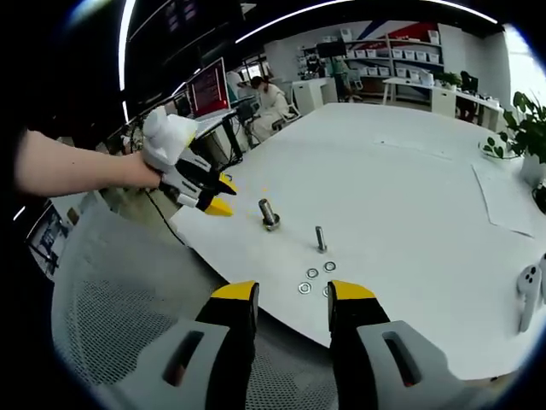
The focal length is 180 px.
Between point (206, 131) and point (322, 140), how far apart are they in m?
0.427

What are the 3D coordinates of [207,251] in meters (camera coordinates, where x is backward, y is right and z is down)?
(-0.362, -0.171, 0.106)

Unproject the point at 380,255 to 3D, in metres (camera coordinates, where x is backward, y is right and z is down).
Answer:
(-0.258, 0.155, 0.085)

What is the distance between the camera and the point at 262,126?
2.403m

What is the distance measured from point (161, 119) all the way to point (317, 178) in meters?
0.378

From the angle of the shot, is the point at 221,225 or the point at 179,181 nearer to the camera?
the point at 179,181

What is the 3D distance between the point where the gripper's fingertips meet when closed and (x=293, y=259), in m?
0.178

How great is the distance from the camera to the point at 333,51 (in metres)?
2.821

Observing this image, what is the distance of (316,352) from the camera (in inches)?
7.13

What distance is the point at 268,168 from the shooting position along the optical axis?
0.566 m

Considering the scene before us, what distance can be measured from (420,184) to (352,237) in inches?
9.33

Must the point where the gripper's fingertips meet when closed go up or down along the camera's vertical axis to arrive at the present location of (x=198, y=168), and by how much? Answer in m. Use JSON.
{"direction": "up", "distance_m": 0.115}

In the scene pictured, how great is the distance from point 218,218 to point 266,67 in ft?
19.635

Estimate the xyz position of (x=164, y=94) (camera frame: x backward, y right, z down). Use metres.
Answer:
(-3.984, -3.861, -3.484)

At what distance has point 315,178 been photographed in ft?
1.505

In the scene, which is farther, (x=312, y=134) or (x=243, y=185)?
(x=312, y=134)

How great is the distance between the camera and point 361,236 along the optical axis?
297 mm

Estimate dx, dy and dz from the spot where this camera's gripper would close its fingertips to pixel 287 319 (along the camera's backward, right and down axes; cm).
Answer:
(-9.5, -0.7, 11.3)

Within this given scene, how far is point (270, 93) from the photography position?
2166 millimetres

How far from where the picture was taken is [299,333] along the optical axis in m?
0.207

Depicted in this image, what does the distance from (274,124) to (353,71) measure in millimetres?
3662

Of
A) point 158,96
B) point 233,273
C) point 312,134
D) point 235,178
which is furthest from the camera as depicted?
point 158,96

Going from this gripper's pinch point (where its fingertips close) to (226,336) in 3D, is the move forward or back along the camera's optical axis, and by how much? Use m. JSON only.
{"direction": "back", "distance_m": 0.075}

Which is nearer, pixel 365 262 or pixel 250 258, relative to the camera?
pixel 365 262

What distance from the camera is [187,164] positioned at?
0.867 ft

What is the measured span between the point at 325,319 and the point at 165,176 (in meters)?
0.301

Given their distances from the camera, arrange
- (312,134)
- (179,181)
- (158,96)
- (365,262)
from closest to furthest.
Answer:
(179,181) < (365,262) < (312,134) < (158,96)
